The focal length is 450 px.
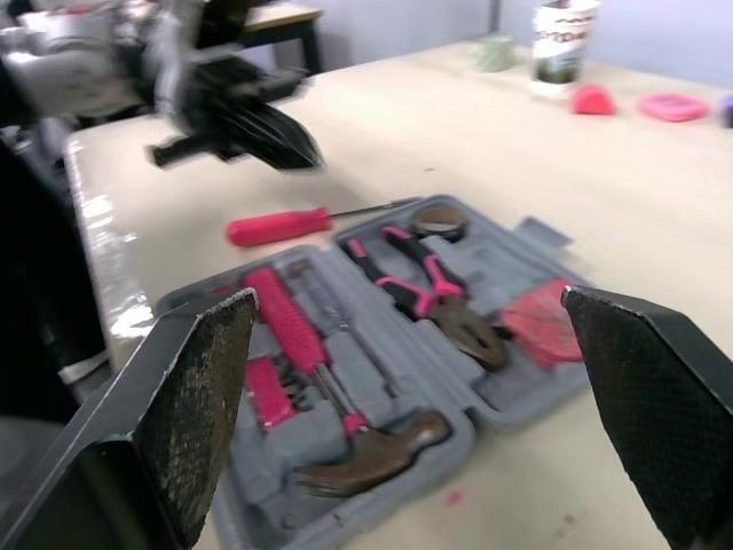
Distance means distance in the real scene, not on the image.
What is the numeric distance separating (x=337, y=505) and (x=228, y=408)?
0.14 metres

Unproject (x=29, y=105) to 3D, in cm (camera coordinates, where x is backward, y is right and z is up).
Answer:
(-33.4, -25.0, 12.5)

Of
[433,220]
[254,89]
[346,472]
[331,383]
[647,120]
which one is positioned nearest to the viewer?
[346,472]

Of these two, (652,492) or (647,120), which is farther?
(647,120)

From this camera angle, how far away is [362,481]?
0.639ft

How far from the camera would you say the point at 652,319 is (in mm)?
73

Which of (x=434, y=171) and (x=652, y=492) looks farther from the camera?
(x=434, y=171)

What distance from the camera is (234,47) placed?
306mm

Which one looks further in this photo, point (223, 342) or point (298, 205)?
point (298, 205)

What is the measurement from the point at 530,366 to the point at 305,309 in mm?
139

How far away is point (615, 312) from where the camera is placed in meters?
0.08

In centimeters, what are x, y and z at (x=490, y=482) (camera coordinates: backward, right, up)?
(-20.0, 5.6, -9.3)

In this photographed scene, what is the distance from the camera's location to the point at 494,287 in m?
0.29

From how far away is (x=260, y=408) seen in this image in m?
0.23

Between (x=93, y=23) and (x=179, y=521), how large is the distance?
37.8 centimetres

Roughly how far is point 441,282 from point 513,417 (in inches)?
4.02

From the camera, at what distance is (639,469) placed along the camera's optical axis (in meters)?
0.07

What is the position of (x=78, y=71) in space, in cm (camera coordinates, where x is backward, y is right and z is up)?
(-32.6, -20.8, 14.7)

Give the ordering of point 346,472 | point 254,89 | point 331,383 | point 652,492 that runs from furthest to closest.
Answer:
point 254,89 > point 331,383 > point 346,472 > point 652,492

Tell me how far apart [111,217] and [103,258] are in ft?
0.24

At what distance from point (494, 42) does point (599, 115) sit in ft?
0.83

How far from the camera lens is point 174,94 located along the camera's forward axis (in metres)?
0.29

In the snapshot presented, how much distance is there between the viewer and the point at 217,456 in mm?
75
